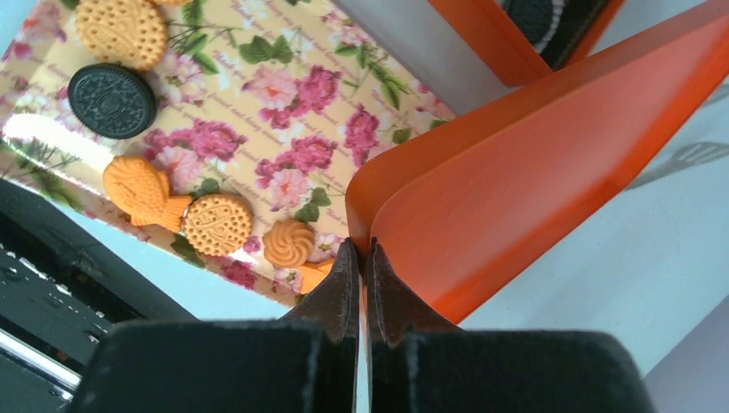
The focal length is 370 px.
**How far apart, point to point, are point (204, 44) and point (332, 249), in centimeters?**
18 centimeters

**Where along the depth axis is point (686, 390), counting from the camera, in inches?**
22 inches

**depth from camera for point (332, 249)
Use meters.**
0.32 meters

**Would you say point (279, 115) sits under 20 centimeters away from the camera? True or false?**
false

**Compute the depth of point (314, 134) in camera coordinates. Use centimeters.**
29 centimeters

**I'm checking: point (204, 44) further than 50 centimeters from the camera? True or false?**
false

